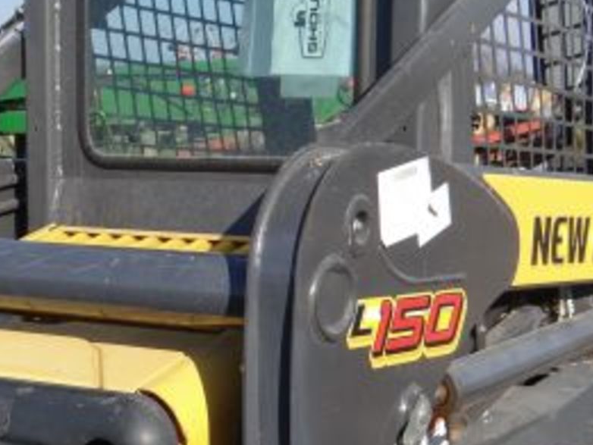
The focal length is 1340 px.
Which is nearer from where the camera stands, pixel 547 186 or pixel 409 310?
pixel 409 310

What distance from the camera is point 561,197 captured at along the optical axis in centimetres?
277

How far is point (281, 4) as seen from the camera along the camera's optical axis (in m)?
2.83

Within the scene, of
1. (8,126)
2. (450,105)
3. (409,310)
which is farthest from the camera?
(8,126)

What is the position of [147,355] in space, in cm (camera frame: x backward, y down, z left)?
(-225, 22, 25)

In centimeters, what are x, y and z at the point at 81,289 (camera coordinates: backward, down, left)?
(-221, 11, 36)

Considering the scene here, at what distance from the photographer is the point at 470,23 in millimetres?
2612

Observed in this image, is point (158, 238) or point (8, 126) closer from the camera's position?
point (158, 238)

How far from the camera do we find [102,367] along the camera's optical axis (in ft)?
7.29

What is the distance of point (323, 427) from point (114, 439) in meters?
0.32

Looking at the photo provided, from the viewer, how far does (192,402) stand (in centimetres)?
210

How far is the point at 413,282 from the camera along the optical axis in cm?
220

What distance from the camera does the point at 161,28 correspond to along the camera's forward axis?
3044 mm

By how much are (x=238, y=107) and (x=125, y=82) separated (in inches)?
12.4

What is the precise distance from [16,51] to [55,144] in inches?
10.4

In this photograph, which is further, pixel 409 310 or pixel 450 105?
pixel 450 105

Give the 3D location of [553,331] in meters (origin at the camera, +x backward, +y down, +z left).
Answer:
(-3.01, 0.24, -0.57)

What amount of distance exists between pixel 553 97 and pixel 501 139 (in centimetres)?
31

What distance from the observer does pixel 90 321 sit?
2491 millimetres

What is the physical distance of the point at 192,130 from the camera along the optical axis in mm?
2979

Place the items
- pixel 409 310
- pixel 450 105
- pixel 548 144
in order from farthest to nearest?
pixel 548 144
pixel 450 105
pixel 409 310

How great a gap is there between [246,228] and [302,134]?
0.74ft

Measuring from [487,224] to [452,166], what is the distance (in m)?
0.17
